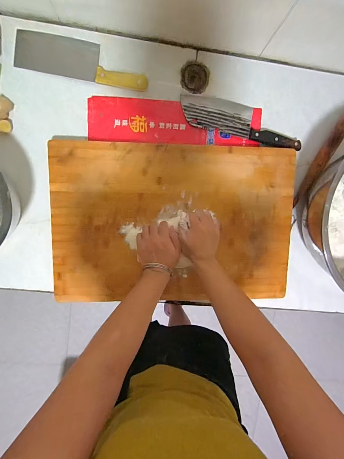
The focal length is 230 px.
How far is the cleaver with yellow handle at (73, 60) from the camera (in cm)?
49.4
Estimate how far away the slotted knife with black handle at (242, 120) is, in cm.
53.0
